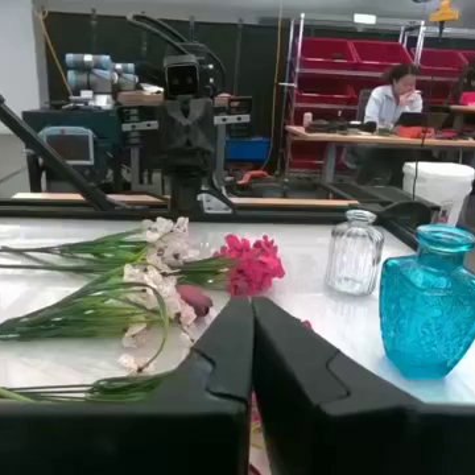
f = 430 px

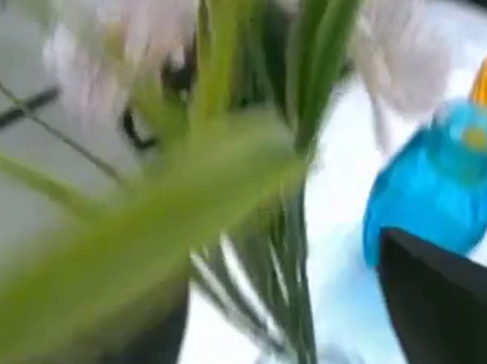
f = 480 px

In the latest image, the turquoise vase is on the right.
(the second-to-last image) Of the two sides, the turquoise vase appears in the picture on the right.
